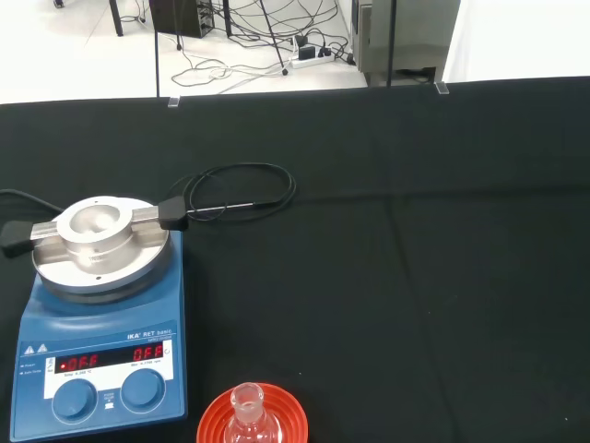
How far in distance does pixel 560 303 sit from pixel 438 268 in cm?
13.9

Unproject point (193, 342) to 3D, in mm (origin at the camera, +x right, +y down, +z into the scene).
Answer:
(-113, 131, 612)

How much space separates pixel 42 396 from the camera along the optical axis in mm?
524

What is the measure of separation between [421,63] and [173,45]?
1.263 meters

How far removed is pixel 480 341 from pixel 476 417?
0.093 metres

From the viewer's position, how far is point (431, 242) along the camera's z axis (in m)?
0.727

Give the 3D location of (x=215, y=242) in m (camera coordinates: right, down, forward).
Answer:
(-0.107, 0.026, 0.733)

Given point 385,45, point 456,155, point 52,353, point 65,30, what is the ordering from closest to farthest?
point 52,353 < point 456,155 < point 385,45 < point 65,30

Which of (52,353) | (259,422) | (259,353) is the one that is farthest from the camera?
(259,353)

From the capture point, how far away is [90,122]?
38.00 inches

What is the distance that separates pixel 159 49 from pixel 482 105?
2220 mm

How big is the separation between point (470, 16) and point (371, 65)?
43.5cm

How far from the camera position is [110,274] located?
572 mm

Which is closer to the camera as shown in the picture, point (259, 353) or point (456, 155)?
point (259, 353)

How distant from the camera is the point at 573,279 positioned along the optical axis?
674 mm

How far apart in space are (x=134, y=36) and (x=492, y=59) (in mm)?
1825

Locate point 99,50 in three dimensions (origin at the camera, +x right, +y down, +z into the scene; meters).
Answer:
(-0.989, -0.858, 2.831)

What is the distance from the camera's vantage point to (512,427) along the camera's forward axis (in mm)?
533

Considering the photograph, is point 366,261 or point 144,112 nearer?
point 366,261

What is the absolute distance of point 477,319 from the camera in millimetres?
630

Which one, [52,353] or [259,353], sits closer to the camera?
[52,353]

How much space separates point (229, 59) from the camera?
275.4 centimetres

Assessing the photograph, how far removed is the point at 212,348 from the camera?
0.606m
